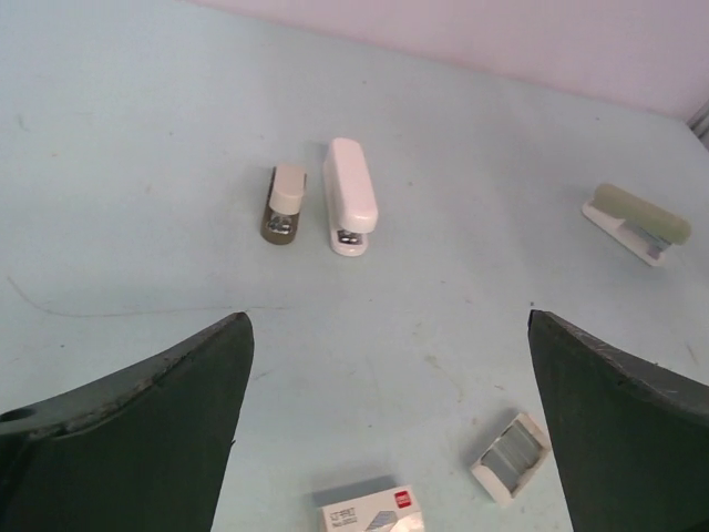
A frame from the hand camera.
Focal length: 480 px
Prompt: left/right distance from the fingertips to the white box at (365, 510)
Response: 15 mm to the left

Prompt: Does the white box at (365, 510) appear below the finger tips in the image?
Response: Yes

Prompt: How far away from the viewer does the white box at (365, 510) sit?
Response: About 256 mm

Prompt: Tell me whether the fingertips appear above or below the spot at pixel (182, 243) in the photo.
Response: Below

